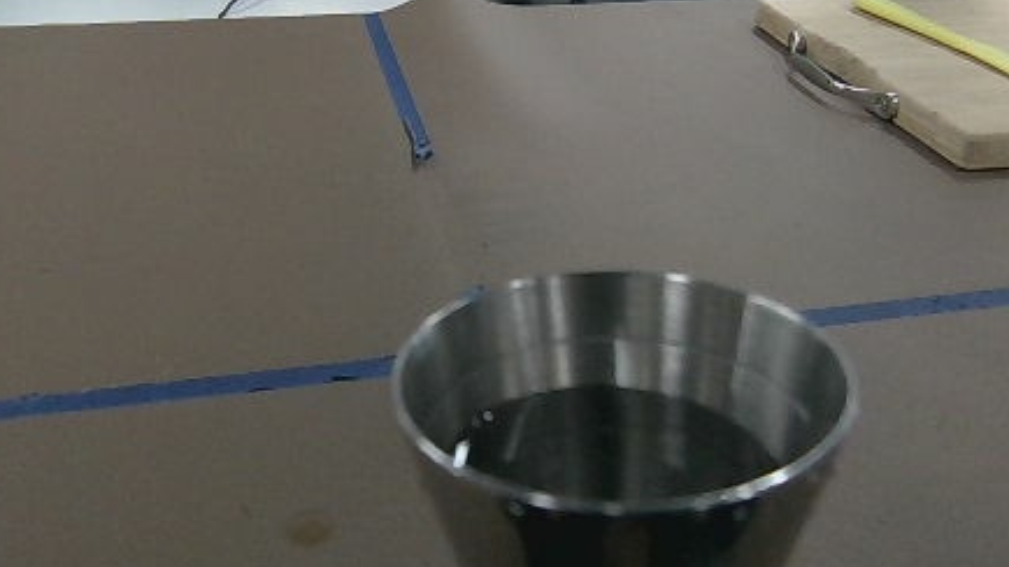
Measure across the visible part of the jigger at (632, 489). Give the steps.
True size ≈ 4.2 cm
Opposite edges: (426, 489), (819, 489)
Size in the image = 819 − 426 = 393 px
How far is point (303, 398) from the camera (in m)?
0.31
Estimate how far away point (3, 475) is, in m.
0.28
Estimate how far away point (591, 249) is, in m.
0.40
